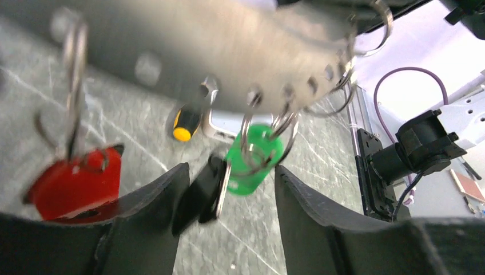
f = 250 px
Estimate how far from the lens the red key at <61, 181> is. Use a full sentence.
From the viewpoint of this photo, the red key at <61, 181> is 2.9 inches away.

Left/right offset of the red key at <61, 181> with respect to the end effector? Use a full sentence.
The side-to-side move that centers the gripper on the red key at <61, 181> is 1.9 inches to the left.

